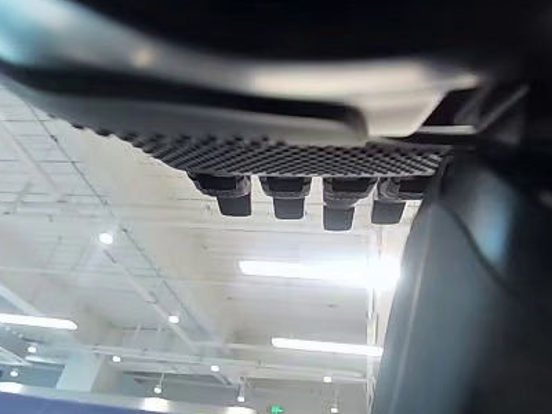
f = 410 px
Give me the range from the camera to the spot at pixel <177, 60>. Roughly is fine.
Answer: 2 in from the camera.
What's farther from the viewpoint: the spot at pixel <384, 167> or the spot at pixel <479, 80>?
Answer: The spot at pixel <384, 167> is further.
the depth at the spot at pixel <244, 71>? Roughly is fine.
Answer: Maybe 2 in.
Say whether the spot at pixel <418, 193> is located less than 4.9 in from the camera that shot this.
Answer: Yes
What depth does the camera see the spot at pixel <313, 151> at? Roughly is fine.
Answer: Roughly 3 in from the viewpoint.
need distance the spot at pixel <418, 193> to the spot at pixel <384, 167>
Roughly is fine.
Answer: Straight line: 1 in.
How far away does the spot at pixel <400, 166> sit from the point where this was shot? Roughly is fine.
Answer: 3 in, roughly.
